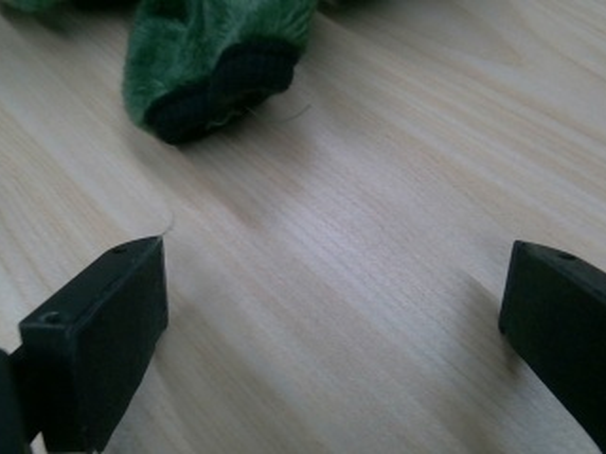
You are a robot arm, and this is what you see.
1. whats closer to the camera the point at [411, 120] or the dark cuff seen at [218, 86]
dark cuff seen at [218, 86]
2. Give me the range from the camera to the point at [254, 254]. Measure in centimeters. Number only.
11.1
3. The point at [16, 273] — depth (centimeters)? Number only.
10.7
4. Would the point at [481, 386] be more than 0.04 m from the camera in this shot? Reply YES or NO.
YES
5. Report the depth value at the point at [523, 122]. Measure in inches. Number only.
5.2
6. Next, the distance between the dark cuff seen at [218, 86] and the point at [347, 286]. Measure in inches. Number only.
2.5
